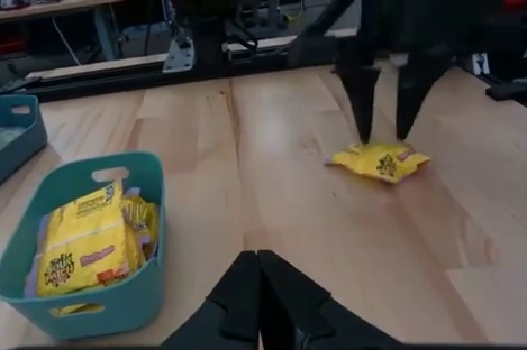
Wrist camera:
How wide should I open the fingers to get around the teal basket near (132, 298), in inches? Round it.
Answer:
4 in
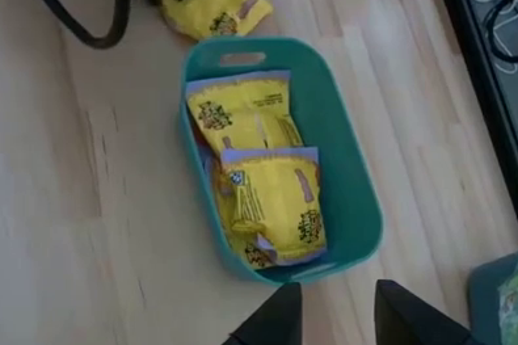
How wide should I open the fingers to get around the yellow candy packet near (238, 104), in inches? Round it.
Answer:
2 in
